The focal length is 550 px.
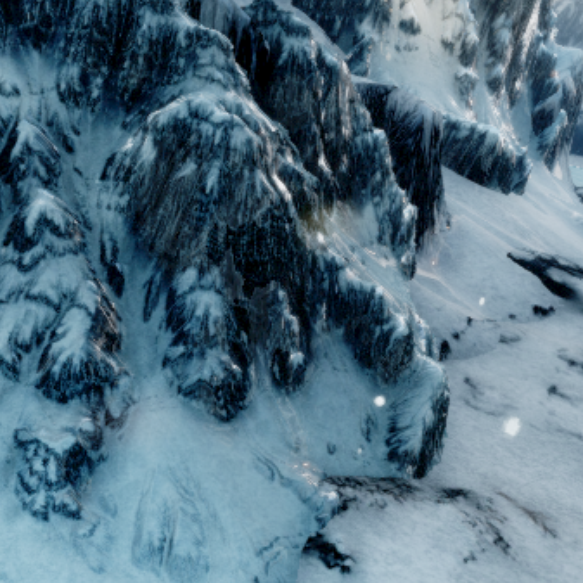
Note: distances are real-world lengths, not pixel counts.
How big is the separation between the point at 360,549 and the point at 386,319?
264 centimetres

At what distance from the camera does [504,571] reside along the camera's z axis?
4.84 m

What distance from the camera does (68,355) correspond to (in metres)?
4.16

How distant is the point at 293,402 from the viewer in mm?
5679

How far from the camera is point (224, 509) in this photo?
436 cm

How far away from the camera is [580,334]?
10.5 meters

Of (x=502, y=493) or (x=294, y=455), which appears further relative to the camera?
(x=502, y=493)

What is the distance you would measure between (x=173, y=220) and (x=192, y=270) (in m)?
0.53

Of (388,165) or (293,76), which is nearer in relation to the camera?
(293,76)

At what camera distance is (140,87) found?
600cm

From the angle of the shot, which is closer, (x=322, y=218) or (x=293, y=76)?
(x=322, y=218)

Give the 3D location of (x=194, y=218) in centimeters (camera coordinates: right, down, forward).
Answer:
(-94, -68, 519)

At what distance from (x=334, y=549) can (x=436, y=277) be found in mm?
6984

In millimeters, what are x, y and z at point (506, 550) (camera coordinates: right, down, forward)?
(1908, 2347, 5094)

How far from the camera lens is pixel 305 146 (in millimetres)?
7868

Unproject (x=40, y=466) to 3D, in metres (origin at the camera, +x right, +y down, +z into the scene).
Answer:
(-1.78, 1.23, 3.73)

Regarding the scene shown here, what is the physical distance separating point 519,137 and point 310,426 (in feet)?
60.6

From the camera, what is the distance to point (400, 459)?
570 centimetres

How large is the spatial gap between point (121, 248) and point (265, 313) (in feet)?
5.14

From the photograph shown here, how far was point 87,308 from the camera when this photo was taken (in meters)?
4.53

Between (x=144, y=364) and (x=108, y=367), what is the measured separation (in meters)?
0.43

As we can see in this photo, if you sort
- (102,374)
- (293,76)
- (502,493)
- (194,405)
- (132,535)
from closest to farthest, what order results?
(132,535) < (102,374) < (194,405) < (502,493) < (293,76)

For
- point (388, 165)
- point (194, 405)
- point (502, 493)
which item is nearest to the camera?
point (194, 405)
